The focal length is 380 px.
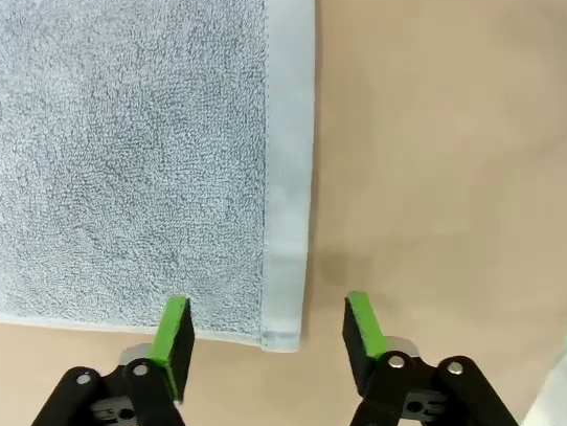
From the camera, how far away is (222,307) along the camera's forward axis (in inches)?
6.65

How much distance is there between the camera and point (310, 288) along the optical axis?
16.5 centimetres

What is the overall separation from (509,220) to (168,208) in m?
0.151

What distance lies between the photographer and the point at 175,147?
5.63 inches

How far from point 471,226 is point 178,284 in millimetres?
133

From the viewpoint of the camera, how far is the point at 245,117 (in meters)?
0.139

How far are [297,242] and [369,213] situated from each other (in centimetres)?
3.2

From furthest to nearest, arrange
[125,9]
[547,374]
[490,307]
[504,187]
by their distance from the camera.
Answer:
[547,374] > [490,307] > [504,187] > [125,9]

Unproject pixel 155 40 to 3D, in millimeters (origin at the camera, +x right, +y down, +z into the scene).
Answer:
(-48, -65, 128)

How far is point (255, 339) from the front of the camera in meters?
0.175

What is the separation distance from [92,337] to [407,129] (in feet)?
0.607

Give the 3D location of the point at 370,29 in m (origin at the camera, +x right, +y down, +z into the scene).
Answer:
(0.033, -0.067, 0.126)

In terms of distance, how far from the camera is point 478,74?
13.1 cm

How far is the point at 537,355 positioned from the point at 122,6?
0.917 ft

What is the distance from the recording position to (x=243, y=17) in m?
0.125

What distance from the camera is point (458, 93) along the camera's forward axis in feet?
0.439

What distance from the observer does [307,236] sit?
0.156 metres

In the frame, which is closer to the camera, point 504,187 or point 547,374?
point 504,187

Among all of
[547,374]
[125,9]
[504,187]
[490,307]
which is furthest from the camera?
[547,374]

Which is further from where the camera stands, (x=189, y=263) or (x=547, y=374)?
(x=547, y=374)

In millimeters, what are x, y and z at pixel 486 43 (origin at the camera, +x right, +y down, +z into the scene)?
(82, -67, 126)

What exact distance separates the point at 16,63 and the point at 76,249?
0.091m
